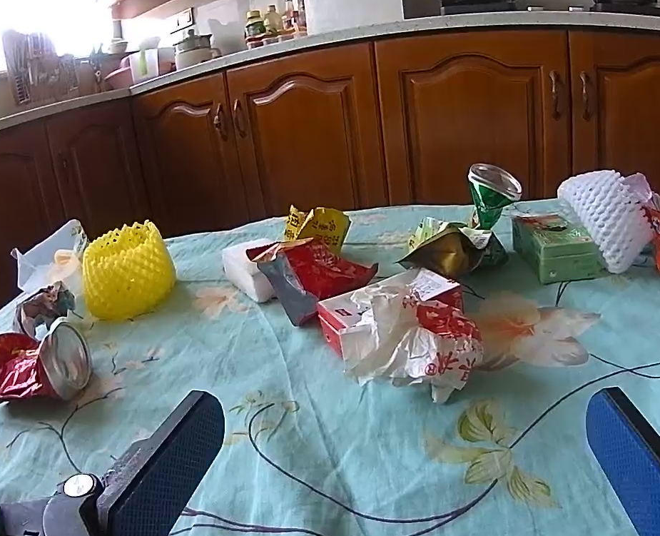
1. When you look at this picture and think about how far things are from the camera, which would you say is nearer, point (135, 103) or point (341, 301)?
Point (341, 301)
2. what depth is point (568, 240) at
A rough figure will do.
0.31 m
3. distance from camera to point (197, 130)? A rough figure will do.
1.29 m
